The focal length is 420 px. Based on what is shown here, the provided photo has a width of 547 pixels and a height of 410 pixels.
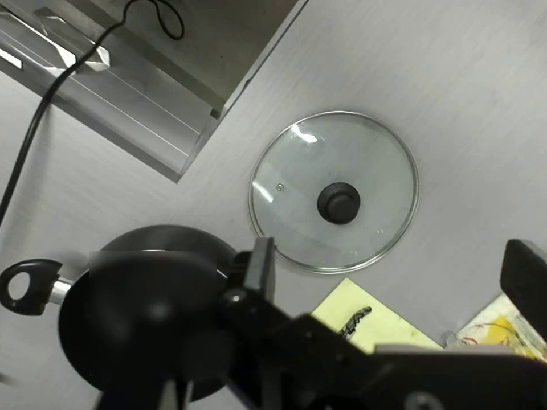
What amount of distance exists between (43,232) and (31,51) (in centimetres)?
24.7

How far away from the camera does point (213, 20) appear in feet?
4.373

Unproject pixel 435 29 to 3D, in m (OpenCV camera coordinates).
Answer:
(0.207, -0.225, 0.521)

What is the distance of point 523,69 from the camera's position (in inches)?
21.27

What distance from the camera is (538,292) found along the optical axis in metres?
0.130

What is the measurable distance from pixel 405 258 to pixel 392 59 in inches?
11.84

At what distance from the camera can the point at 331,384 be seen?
0.258 feet

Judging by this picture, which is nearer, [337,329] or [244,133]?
[244,133]

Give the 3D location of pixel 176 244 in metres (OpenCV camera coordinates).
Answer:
(-0.120, 0.050, 0.535)

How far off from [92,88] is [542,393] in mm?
642

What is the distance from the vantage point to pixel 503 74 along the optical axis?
543mm

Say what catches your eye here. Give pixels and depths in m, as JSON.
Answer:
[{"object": "pot", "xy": [78, 324], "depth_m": 0.590}]

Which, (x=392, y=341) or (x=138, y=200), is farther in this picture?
(x=392, y=341)

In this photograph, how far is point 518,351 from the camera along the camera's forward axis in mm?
640

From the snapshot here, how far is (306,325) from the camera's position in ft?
0.314

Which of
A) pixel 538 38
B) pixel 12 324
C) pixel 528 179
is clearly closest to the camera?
pixel 538 38

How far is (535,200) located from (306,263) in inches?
14.46

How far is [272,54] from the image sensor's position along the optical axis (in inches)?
20.80
